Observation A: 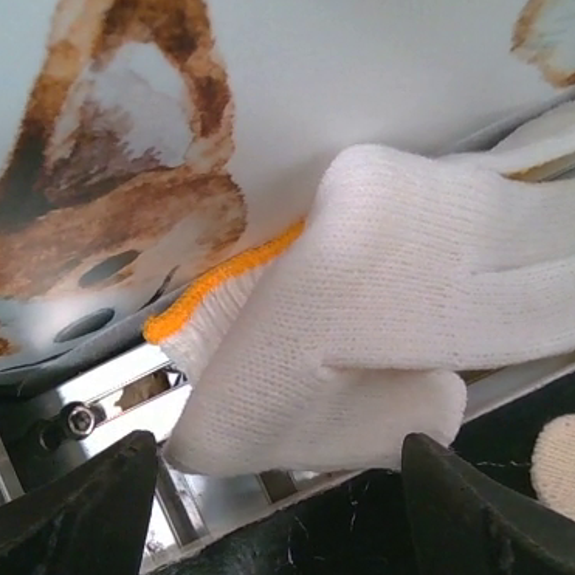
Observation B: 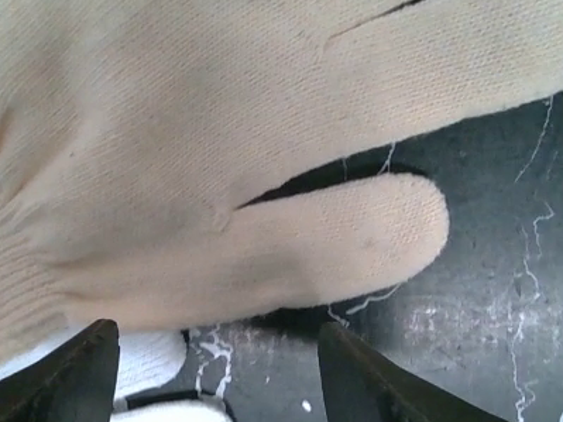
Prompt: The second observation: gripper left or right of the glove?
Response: right

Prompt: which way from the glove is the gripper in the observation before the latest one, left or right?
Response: left

